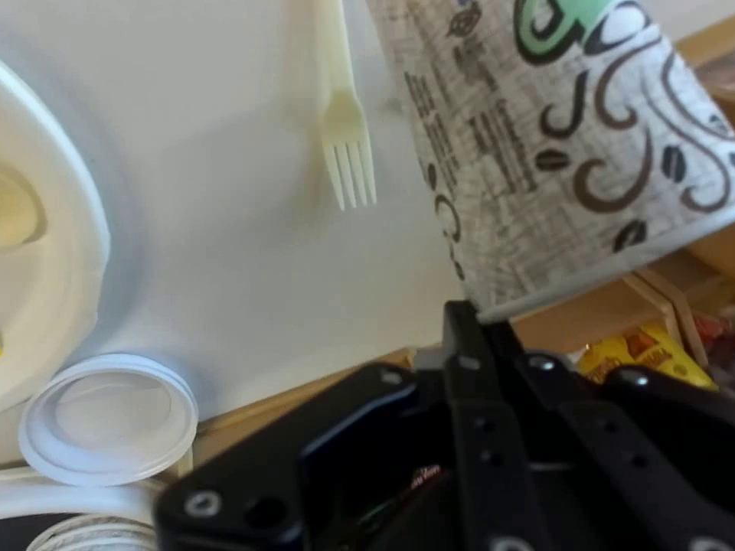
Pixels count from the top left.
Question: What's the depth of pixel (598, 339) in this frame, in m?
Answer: 0.347 m.

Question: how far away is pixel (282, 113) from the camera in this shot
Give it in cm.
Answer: 27.4 cm.

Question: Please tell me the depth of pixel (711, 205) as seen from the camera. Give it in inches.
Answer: 4.3 in.

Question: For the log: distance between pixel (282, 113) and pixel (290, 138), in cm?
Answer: 1.3 cm.

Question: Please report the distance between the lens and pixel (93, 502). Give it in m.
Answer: 0.334 m.

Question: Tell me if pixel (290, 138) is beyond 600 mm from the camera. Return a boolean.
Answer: False

